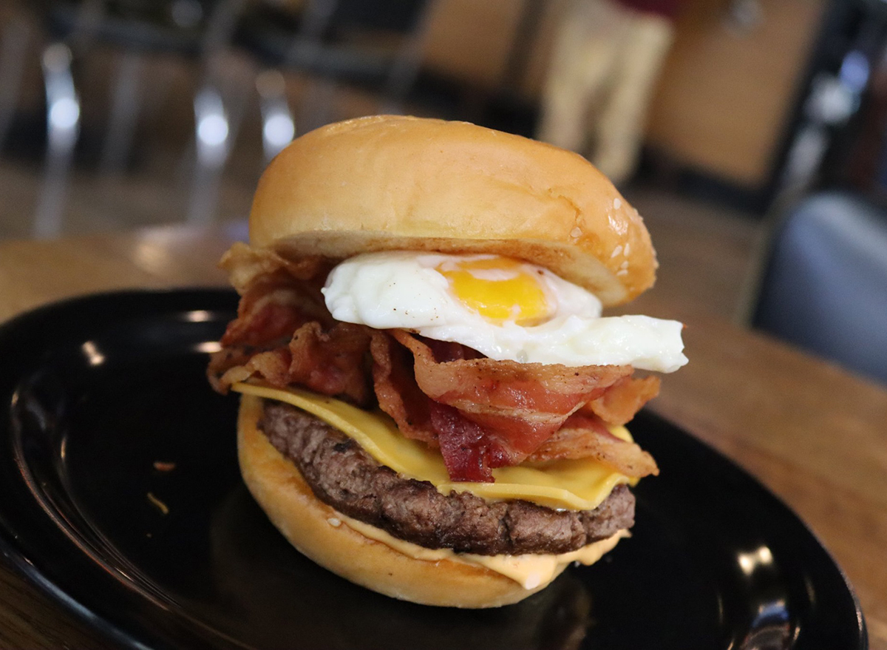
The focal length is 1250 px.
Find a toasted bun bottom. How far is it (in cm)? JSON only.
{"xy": [349, 542], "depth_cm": 31.6}
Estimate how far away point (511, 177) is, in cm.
31.9
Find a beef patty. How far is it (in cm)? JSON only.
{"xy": [424, 502], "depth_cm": 31.5}
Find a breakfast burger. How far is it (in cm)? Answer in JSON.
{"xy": [443, 357], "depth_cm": 32.7}
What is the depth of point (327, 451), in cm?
32.5
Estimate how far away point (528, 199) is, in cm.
31.8
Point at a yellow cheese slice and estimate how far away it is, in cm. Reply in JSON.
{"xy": [430, 461], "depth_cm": 32.5}
